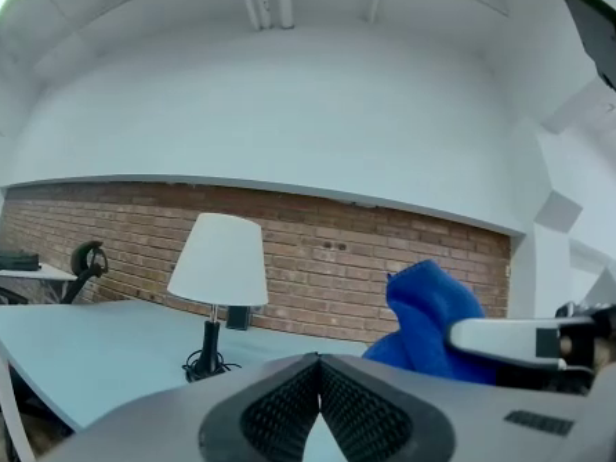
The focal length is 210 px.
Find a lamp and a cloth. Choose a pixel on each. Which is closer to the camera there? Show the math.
Lamp: at (218, 270), depth ≈ 36.3 cm
Cloth: at (424, 298), depth ≈ 14.5 cm
Comparison: 14.5 < 36.3
Closer to the camera: cloth
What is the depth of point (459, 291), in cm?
14.4
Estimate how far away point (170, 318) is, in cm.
77.1
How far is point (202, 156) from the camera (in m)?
0.931
